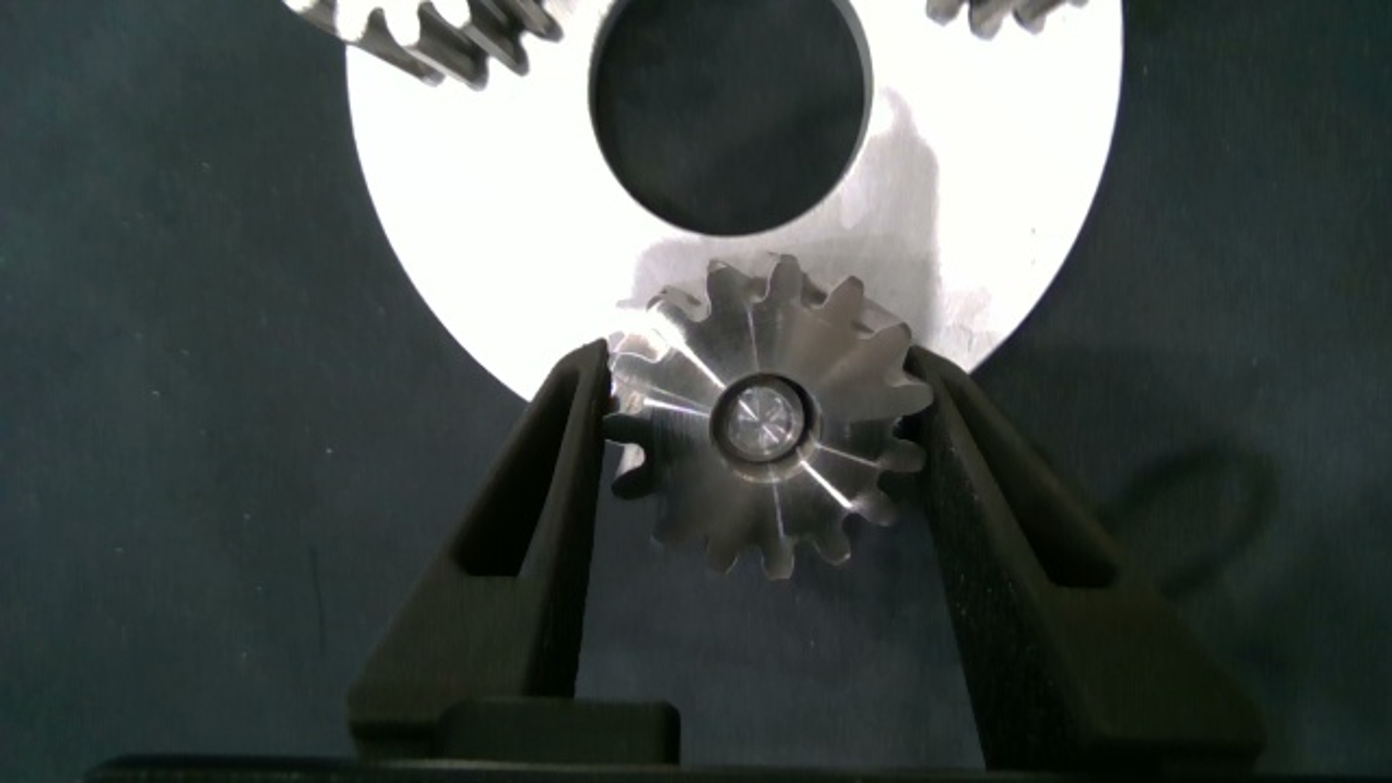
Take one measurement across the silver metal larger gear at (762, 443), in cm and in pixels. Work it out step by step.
Physical span ≈ 4.4 cm
Edges: (749, 546), (787, 257)
Apparent span = √((787 - 749)² + (546 - 257)²) = 291 px
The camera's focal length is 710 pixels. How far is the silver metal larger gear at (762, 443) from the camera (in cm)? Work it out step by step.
Depth = focal length × physical span / apparent span = 710 × 4.4 / 291 = 10.7 cm
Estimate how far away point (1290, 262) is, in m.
0.138
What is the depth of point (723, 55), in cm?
13.0
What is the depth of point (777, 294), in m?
0.105
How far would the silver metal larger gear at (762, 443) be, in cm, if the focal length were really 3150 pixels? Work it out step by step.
Depth = focal length × physical span / apparent span = 3150 × 4.4 / 291 = 47.6 cm
